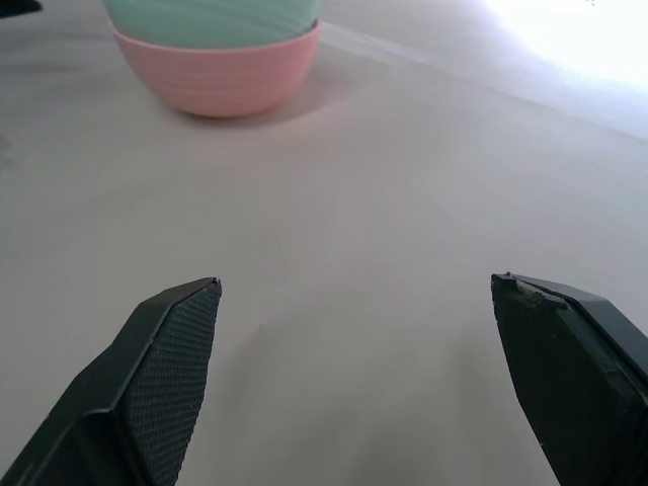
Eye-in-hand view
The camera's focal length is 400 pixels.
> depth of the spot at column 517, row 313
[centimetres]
8.7cm
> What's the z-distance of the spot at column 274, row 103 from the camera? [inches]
9.8in
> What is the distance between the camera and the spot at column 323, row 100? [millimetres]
266mm
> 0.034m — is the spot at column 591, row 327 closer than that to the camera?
no
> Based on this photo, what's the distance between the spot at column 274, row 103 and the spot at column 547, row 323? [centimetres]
21.4cm
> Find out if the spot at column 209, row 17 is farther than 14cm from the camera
yes
